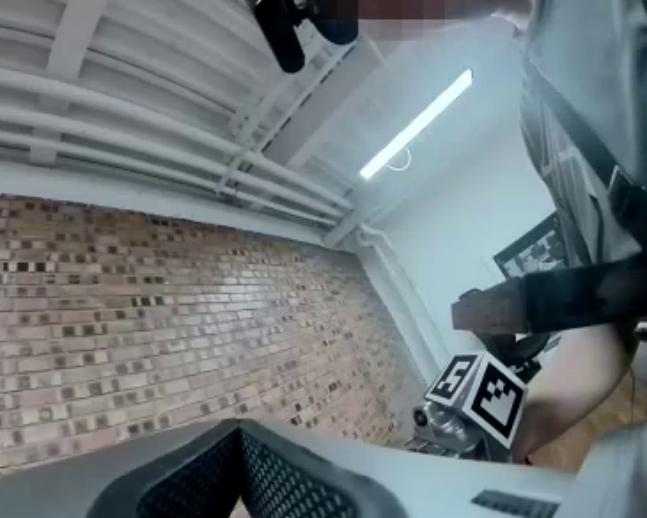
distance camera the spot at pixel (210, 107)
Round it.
161 centimetres
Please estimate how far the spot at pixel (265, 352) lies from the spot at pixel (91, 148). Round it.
150 centimetres
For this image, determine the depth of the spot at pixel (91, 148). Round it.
102 centimetres
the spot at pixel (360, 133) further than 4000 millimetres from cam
no
